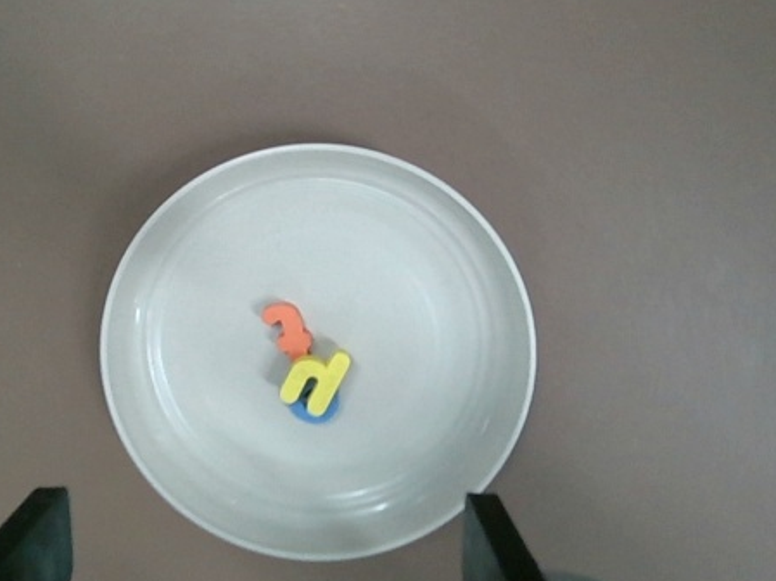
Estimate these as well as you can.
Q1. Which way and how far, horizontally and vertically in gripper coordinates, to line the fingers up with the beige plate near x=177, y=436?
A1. Left 57 millimeters / down 45 millimeters.

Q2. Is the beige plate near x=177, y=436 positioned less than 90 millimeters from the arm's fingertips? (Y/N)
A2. N.

